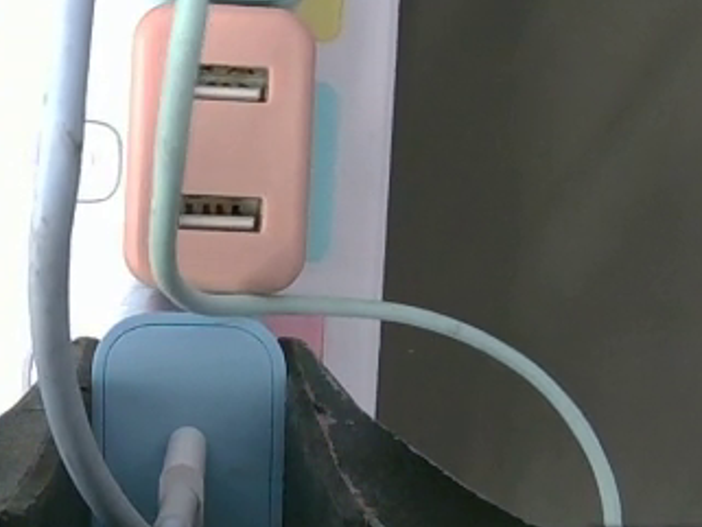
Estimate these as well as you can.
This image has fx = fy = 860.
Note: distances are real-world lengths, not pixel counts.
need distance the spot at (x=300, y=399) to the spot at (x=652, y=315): Roughly 9.6 centimetres.
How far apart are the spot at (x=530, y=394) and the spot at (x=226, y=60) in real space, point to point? About 10.8 centimetres.
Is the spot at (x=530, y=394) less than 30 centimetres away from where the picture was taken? yes
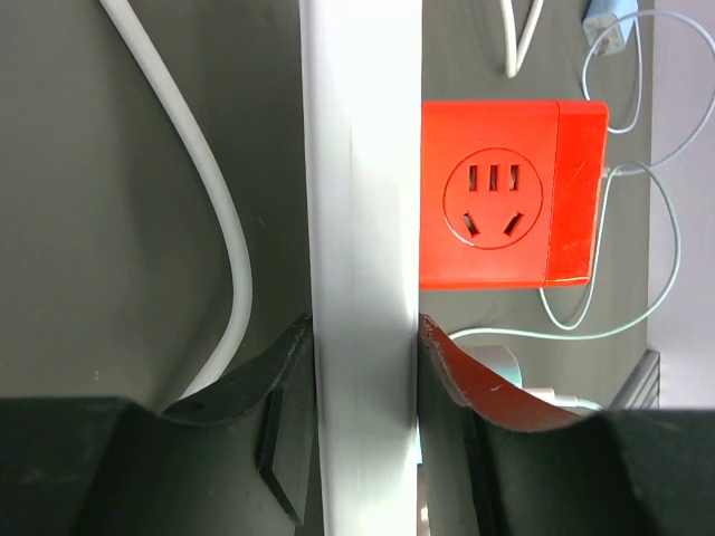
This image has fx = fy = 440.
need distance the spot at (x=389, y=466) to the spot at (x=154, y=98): Roughly 13.9 centimetres.
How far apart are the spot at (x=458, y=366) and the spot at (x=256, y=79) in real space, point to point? About 13.4 centimetres.
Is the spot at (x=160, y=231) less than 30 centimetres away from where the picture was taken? yes
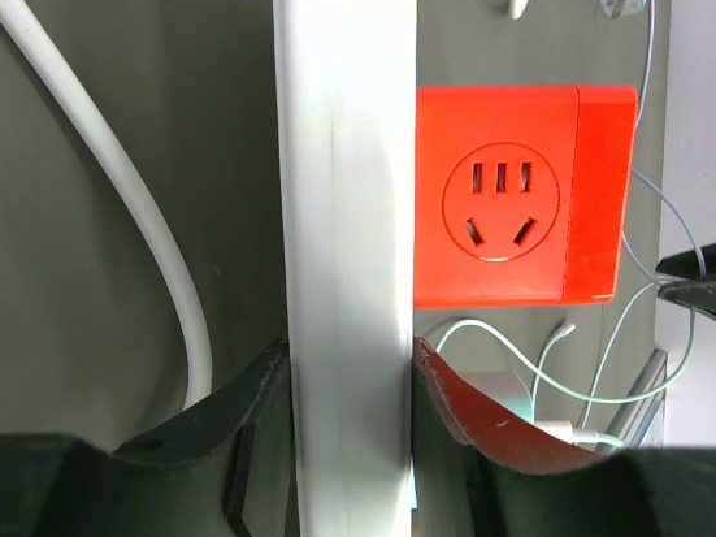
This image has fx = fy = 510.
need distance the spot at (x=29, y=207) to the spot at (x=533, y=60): Roughly 28.1 centimetres.
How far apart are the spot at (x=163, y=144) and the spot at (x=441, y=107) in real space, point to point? About 7.9 centimetres.
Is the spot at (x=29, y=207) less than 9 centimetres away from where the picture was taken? no
